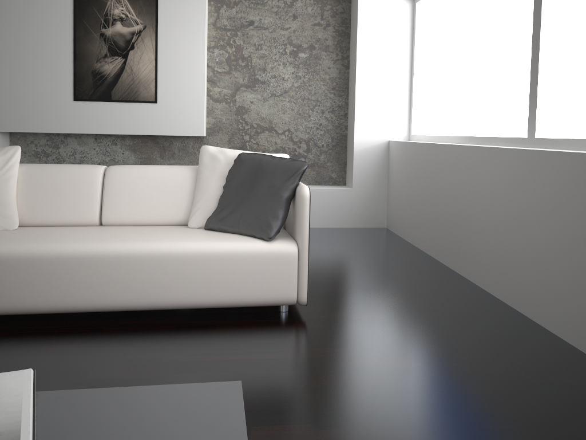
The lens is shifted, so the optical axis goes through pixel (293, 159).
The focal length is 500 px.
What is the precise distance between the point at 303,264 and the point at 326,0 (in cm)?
337

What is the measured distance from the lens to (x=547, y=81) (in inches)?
115

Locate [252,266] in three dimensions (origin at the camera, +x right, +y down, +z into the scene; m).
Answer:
(-0.20, 0.53, 2.47)

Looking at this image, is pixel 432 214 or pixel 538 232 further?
pixel 432 214

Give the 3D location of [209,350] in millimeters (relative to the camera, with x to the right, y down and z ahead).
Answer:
(-353, 808, 2136)

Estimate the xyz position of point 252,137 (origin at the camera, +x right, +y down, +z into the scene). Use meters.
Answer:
(-0.41, -0.22, 5.10)

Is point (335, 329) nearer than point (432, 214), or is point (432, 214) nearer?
point (335, 329)

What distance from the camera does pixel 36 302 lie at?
2316mm

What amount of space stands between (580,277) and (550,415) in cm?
75

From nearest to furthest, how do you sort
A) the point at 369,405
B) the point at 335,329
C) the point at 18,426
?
the point at 18,426
the point at 369,405
the point at 335,329

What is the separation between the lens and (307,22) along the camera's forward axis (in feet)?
16.7

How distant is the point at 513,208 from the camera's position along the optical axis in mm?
2768

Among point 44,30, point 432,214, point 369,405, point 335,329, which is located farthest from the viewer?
point 44,30

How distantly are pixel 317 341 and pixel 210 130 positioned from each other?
3.14 metres

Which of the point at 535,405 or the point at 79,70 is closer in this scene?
the point at 535,405

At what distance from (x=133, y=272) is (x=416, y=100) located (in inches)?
134

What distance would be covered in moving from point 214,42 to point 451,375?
12.8 feet

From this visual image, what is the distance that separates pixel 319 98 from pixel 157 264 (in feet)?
10.2

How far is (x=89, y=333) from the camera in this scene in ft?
7.47

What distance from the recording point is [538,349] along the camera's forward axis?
222 cm

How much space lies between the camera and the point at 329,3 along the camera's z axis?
5114 mm

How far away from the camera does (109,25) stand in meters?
4.60

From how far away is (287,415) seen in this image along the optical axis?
1.66m
